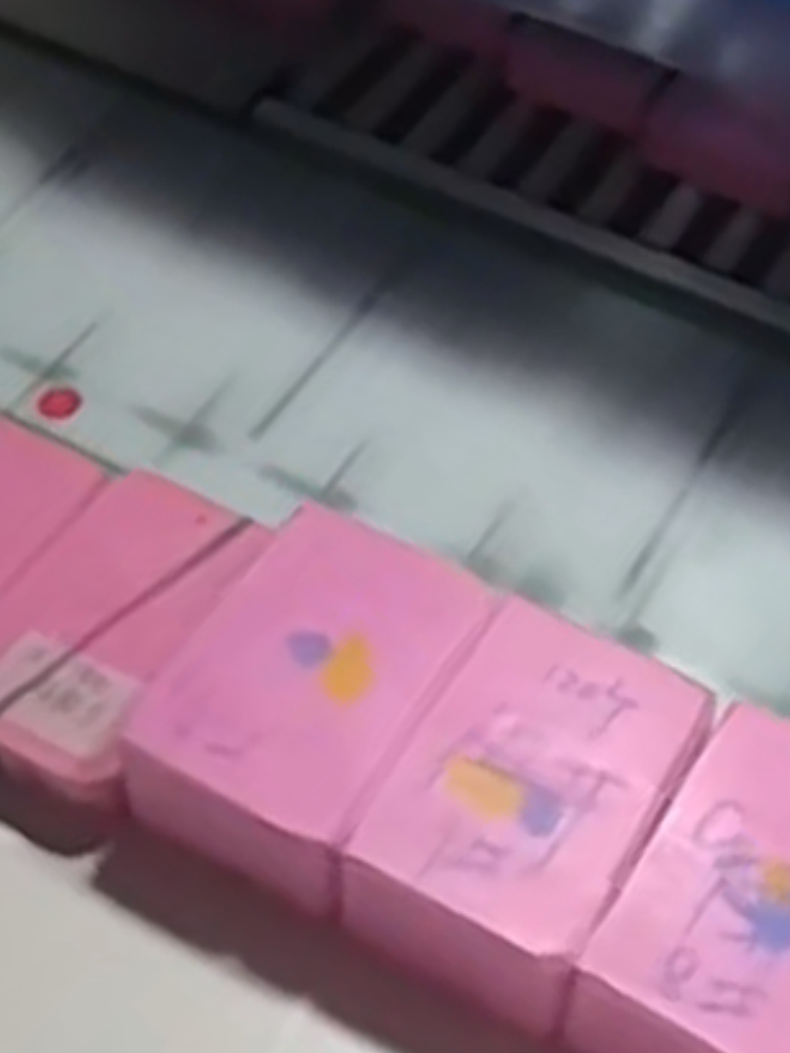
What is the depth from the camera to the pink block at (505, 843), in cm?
36.8
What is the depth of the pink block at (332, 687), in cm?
38.2
